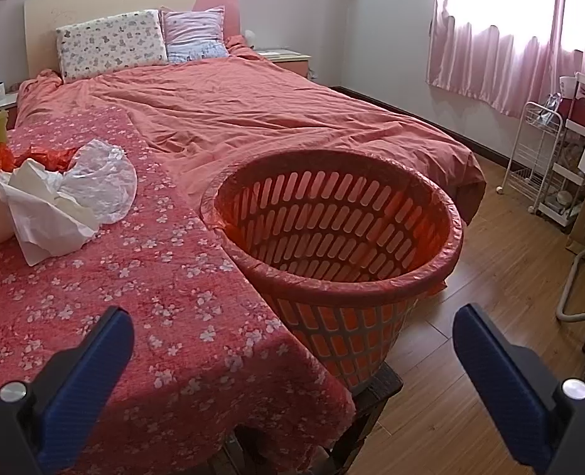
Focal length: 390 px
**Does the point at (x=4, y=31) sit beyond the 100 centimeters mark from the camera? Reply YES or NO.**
YES

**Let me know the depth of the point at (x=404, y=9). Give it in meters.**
2.491

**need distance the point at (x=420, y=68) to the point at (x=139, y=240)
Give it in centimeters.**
284.3

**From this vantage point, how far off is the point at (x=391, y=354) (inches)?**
43.7

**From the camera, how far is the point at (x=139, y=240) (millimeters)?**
278

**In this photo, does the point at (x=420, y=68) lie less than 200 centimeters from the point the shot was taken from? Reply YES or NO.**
NO

